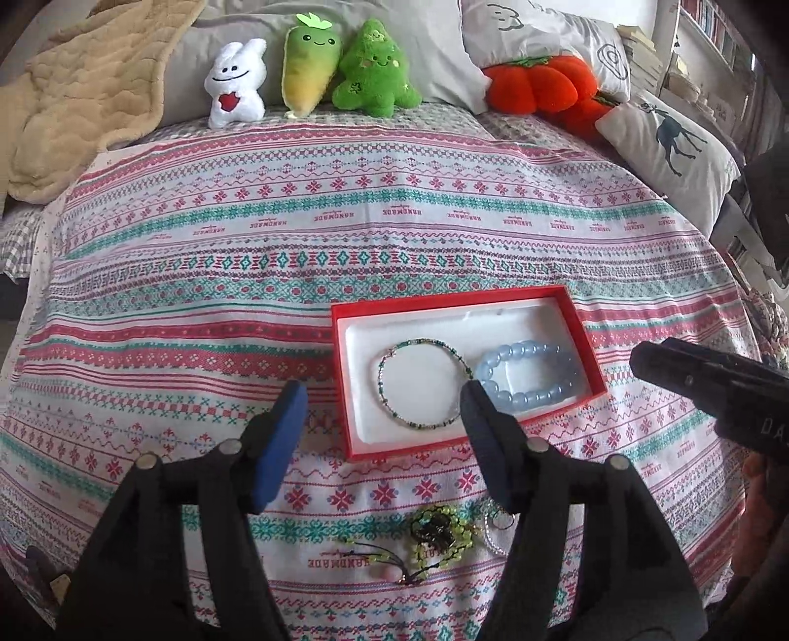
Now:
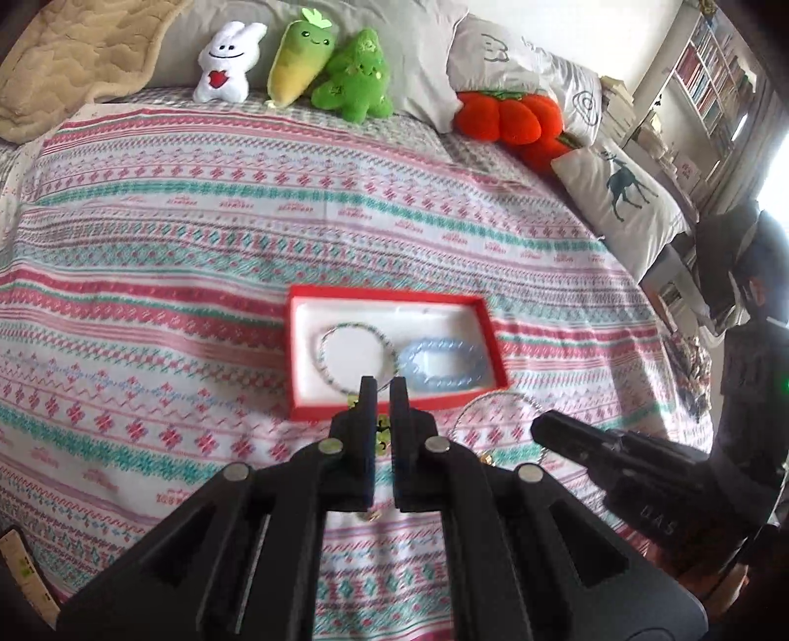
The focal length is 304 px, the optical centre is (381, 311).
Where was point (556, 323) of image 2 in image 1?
[639, 301]
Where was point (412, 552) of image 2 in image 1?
[494, 593]
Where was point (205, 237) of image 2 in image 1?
[236, 264]
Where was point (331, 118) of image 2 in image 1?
[357, 116]
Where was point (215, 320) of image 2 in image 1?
[255, 356]
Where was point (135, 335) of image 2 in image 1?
[169, 381]
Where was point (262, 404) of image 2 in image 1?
[316, 446]
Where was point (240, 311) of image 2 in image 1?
[283, 341]
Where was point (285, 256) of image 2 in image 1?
[328, 271]
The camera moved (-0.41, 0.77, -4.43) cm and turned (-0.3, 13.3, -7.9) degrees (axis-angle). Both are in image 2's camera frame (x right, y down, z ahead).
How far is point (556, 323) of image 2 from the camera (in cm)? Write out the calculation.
In image 1: (639, 301)
Lens distortion: too large to triangulate
Depth by eye ~ 39.1 cm
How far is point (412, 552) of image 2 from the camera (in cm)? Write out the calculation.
In image 1: (494, 593)
Lens distortion: too large to triangulate
Depth by eye ~ 18.3 cm
